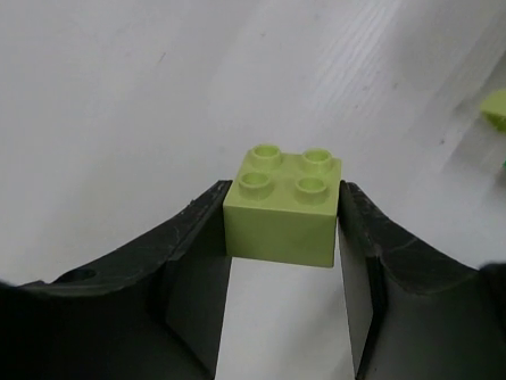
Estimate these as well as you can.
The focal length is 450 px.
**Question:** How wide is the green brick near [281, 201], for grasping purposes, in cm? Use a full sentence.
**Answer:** From the image, the width of the green brick near [281, 201] is estimated at 3.1 centimetres.

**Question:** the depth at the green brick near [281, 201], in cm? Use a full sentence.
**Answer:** Along the camera's viewing axis, the green brick near [281, 201] is 12.4 centimetres out.

